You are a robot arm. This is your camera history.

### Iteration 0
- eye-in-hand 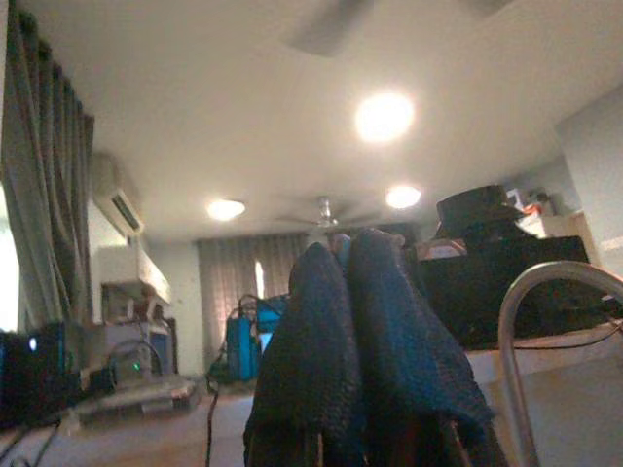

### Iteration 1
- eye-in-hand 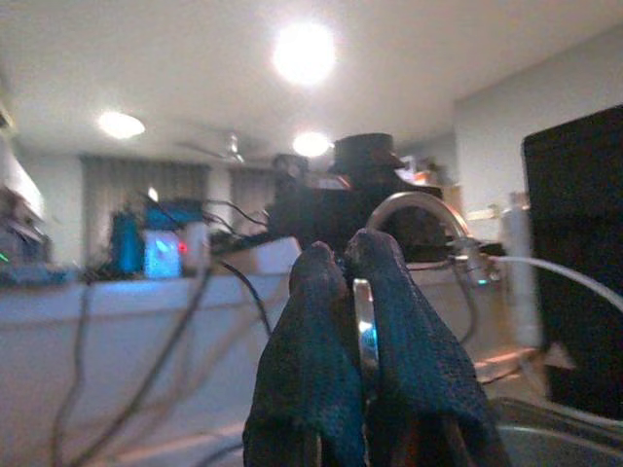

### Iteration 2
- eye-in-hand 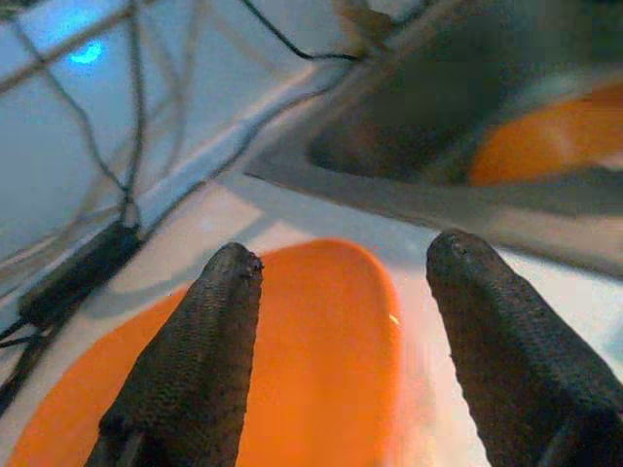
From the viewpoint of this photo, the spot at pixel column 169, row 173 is 48 centimetres away.
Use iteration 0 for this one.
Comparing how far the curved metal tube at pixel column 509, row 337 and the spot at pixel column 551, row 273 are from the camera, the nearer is the spot at pixel column 551, row 273.
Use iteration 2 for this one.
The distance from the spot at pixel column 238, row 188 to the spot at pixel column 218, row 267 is 35 centimetres.
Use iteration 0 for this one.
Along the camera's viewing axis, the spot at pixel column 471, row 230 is 72 centimetres out.
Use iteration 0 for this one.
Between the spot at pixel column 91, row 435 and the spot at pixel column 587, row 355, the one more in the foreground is the spot at pixel column 91, row 435.
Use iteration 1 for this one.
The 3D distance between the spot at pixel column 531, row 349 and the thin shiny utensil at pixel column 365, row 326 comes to 74 centimetres.
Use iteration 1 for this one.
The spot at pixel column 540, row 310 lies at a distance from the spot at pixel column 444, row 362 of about 71 centimetres.
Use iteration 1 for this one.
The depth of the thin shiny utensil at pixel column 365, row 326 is 7 centimetres.
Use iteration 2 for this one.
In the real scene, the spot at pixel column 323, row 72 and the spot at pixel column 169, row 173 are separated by 25 centimetres, point to point.
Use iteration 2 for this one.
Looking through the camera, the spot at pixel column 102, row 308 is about 36 centimetres away.
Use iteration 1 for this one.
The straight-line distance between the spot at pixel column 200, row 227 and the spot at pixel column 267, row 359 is 46 centimetres.
